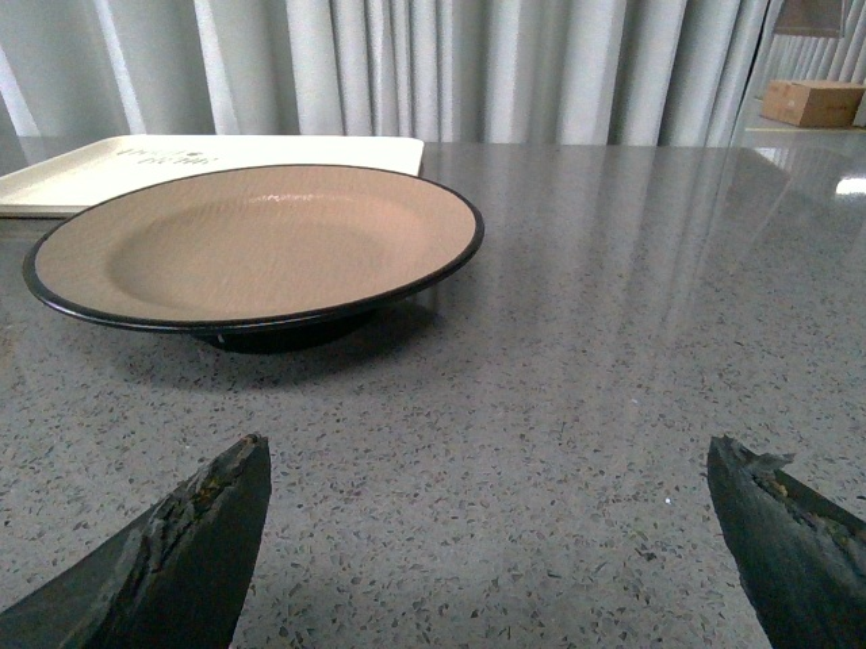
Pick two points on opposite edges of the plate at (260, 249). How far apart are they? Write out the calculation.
Physical size ~ 21.2 cm
Edge pixels: (30, 288), (479, 214)
Size in pixels = sqrt((479 - 30)**2 + (288 - 214)**2) = 455 px
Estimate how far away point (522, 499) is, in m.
0.185
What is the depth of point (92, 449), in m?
0.204
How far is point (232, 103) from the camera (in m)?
0.679
